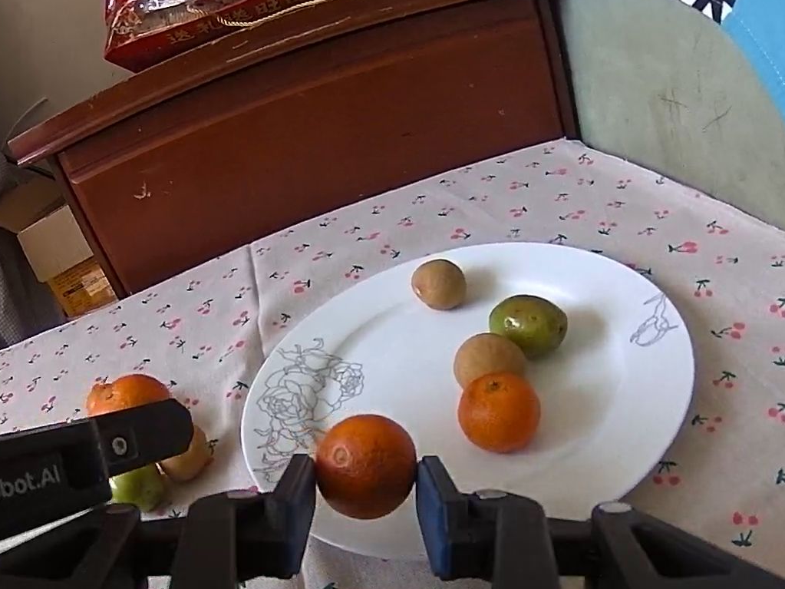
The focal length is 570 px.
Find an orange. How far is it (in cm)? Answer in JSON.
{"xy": [499, 405], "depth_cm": 20.3}
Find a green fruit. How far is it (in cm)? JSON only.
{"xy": [533, 322], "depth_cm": 23.8}
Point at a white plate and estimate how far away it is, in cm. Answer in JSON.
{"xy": [615, 392], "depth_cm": 21.6}
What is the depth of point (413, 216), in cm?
41.3
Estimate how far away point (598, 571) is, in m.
0.080
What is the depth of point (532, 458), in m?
0.206
